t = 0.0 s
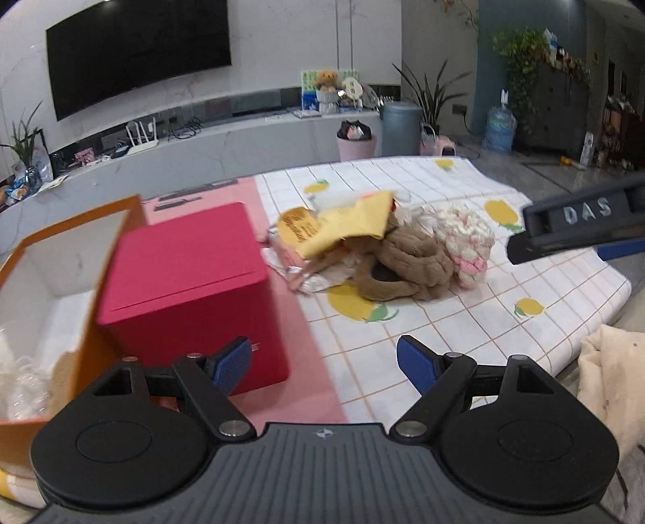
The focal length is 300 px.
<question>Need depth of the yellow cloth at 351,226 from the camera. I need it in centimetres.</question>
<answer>31.3 centimetres.</answer>
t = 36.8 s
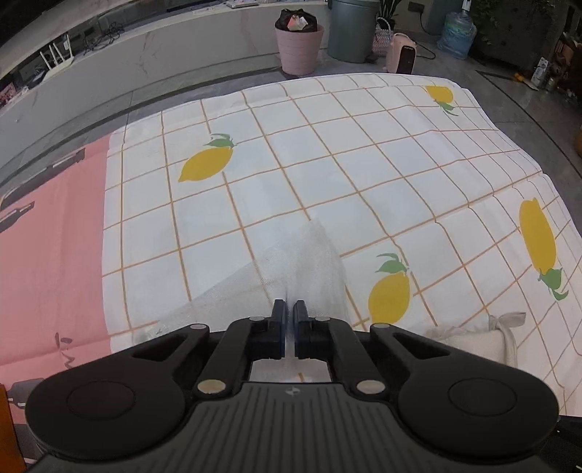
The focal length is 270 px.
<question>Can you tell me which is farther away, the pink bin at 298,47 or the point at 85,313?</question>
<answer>The pink bin at 298,47.</answer>
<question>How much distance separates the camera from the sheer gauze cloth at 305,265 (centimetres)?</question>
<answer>17.8 centimetres.</answer>
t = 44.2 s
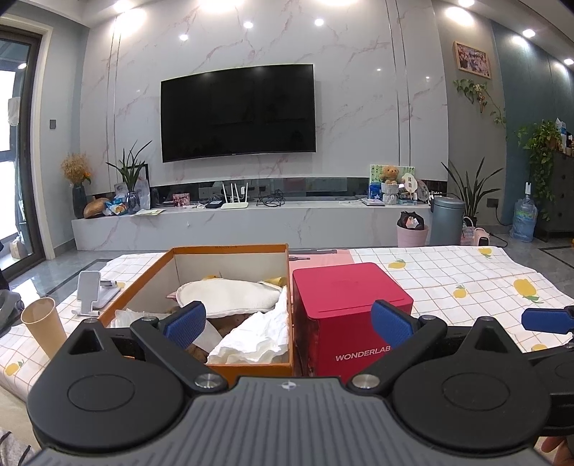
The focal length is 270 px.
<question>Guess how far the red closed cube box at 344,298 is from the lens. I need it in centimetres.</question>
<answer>28.0 centimetres.</answer>
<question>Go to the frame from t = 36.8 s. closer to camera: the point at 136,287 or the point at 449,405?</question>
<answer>The point at 449,405.</answer>
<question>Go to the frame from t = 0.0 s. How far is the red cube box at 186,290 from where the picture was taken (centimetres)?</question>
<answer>17.3 centimetres.</answer>
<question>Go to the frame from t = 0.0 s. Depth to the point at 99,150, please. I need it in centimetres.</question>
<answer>145.6 centimetres.</answer>
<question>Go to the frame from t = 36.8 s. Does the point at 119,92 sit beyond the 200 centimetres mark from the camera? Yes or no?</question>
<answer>No.</answer>
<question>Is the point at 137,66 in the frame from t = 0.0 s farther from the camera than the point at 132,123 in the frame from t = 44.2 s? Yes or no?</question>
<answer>No.</answer>
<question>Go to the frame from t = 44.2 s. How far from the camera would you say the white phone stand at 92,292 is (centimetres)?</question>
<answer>42.2 centimetres.</answer>
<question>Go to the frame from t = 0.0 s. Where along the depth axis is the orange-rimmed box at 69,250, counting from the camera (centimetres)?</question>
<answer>29.7 centimetres.</answer>
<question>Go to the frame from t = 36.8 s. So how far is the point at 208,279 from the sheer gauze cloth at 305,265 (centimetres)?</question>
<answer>6.5 centimetres.</answer>
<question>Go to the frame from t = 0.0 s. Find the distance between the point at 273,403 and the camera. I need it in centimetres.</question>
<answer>23.3 centimetres.</answer>
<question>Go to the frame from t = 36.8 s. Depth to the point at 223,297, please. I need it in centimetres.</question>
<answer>16.7 centimetres.</answer>
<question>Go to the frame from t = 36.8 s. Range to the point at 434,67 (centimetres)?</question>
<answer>130.7 centimetres.</answer>
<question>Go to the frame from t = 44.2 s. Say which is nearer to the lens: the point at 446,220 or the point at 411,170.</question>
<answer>The point at 446,220.</answer>
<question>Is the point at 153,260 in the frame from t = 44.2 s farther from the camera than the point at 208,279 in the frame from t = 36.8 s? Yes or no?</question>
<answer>Yes.</answer>
